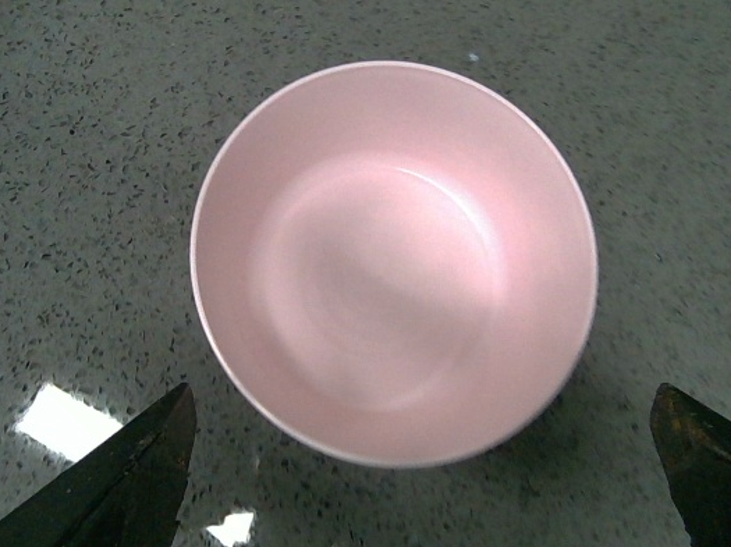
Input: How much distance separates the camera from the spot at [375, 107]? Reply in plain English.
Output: From the lens, the spot at [375, 107] is about 18.8 centimeters away.
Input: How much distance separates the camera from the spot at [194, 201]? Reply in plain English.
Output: From the lens, the spot at [194, 201] is about 20.2 centimeters away.
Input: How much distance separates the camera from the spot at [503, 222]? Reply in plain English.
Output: From the lens, the spot at [503, 222] is about 20.2 centimeters away.
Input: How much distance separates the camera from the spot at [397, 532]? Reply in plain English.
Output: From the lens, the spot at [397, 532] is about 18.4 centimeters away.
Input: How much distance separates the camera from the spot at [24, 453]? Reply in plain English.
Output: From the lens, the spot at [24, 453] is about 17.4 centimeters away.
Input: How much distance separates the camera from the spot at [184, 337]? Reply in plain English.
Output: From the lens, the spot at [184, 337] is about 18.9 centimeters away.
